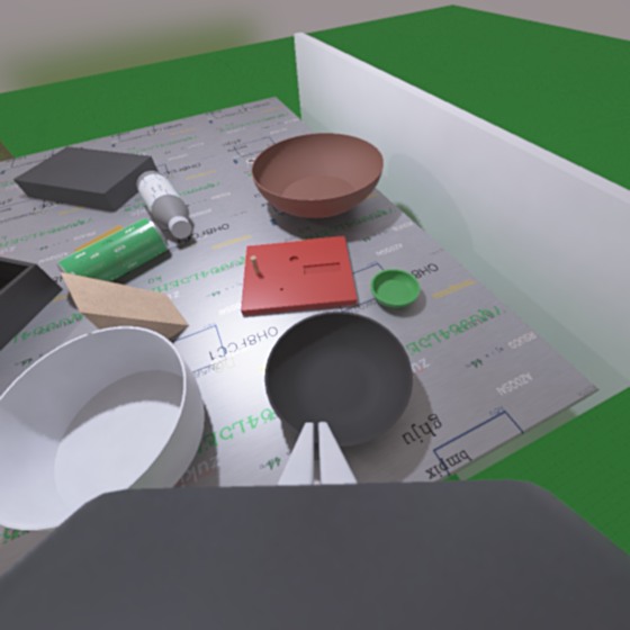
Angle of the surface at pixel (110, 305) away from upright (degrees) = 38°
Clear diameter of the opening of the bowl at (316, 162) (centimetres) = 20.7cm
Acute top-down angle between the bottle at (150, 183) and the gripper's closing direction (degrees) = 58°
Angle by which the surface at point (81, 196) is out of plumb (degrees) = 1°
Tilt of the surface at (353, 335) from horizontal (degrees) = 44°
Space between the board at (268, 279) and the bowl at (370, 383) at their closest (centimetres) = 4.3cm
